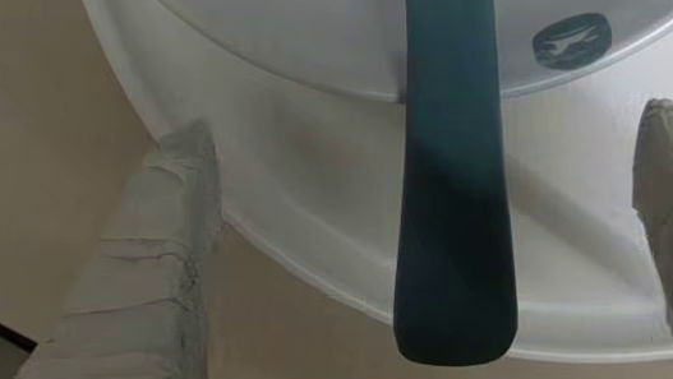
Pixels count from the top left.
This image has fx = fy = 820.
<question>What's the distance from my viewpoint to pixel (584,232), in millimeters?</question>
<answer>209 millimeters</answer>
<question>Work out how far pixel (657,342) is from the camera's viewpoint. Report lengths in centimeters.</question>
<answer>21.6 centimeters</answer>
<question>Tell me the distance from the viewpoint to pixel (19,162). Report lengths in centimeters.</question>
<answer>22.2 centimeters</answer>
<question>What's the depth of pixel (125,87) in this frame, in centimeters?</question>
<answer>19.3 centimeters</answer>
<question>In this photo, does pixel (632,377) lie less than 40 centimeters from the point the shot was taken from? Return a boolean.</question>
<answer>True</answer>
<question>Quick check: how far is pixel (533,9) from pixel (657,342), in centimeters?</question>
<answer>11.6 centimeters</answer>
